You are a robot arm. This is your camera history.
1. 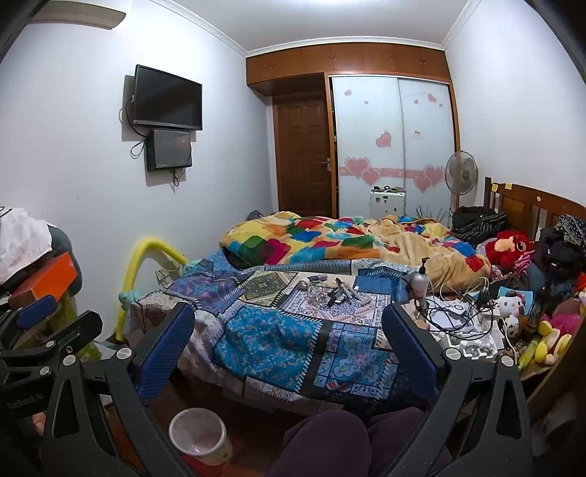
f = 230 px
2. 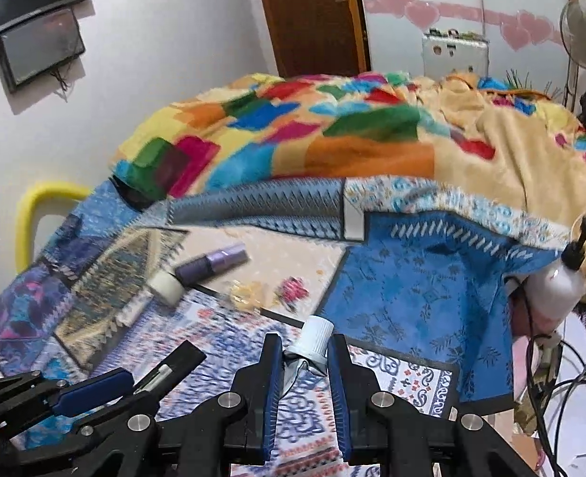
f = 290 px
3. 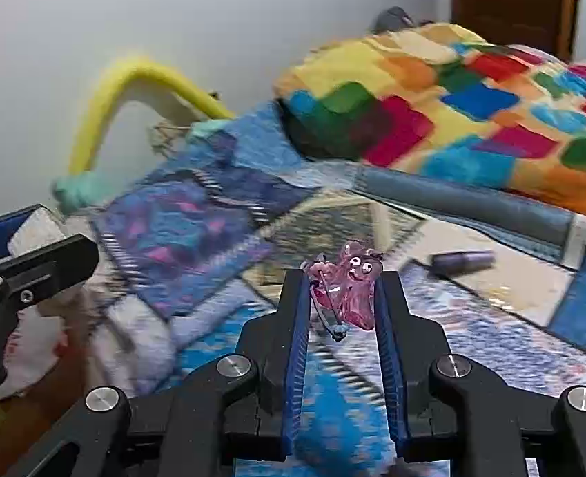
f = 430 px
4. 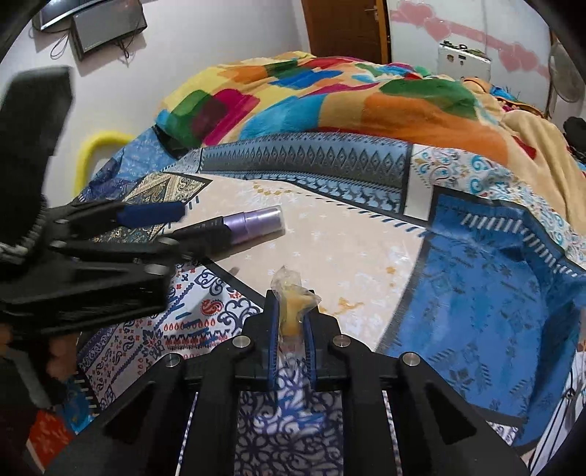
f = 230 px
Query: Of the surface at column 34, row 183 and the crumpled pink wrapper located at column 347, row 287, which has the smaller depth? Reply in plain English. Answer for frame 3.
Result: Between the surface at column 34, row 183 and the crumpled pink wrapper located at column 347, row 287, the one closer to the camera is the crumpled pink wrapper located at column 347, row 287.
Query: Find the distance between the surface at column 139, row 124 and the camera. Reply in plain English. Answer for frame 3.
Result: The camera is separated from the surface at column 139, row 124 by 131cm.
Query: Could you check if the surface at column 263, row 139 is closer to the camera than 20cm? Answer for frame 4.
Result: no
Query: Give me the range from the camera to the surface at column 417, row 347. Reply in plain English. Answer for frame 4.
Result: The camera sees the surface at column 417, row 347 at a depth of 11cm.
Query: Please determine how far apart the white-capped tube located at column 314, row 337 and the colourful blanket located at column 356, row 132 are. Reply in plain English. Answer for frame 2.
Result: Taking depth into account, the white-capped tube located at column 314, row 337 and the colourful blanket located at column 356, row 132 are 36cm apart.
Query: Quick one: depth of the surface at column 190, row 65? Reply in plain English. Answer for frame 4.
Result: The scene depth at the surface at column 190, row 65 is 100cm.
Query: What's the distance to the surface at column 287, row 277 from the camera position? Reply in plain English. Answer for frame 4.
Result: The distance from the camera to the surface at column 287, row 277 comes out to 14cm.
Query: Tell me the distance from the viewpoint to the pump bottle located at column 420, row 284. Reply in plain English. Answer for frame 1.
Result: From where the picture was taken, the pump bottle located at column 420, row 284 is about 70cm away.
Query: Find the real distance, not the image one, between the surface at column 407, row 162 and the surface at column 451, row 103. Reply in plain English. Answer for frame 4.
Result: A string stretched from the surface at column 407, row 162 to the surface at column 451, row 103 would measure 14cm.
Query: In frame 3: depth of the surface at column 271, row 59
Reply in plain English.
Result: The depth of the surface at column 271, row 59 is 165cm.
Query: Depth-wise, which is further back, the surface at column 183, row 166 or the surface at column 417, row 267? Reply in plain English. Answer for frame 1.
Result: Looking at the surface at column 183, row 166 and the surface at column 417, row 267, the one further back is the surface at column 183, row 166.
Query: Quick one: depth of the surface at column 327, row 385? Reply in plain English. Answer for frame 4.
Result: The surface at column 327, row 385 lies at roughly 7cm from the camera.
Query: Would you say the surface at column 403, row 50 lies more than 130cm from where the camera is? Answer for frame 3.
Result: no
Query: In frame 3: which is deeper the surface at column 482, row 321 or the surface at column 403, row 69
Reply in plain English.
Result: Of the pair the surface at column 482, row 321 and the surface at column 403, row 69, the one farther out is the surface at column 403, row 69.
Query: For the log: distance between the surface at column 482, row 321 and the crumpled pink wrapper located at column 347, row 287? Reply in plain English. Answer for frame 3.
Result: As the crow flies, the surface at column 482, row 321 to the crumpled pink wrapper located at column 347, row 287 is 37cm.
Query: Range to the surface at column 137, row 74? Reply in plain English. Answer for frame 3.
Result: From where the picture was taken, the surface at column 137, row 74 is about 118cm away.
